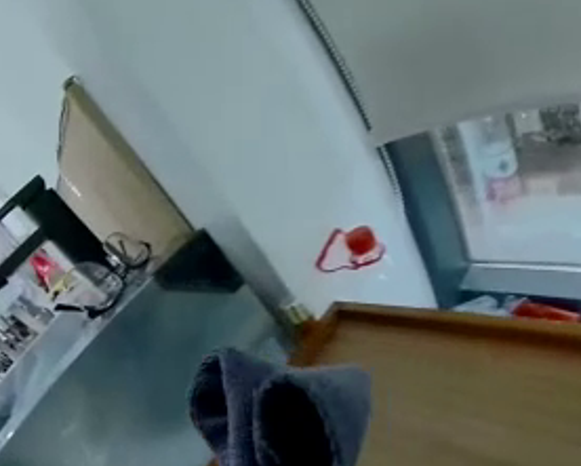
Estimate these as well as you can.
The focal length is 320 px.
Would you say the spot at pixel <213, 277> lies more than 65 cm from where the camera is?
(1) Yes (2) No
2
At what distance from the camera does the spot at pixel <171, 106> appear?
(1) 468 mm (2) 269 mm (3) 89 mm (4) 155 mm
2
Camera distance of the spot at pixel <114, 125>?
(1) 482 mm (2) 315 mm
2
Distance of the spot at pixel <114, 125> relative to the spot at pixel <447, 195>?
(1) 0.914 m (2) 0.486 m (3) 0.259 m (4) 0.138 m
2
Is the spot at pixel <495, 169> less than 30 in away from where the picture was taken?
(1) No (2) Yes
2
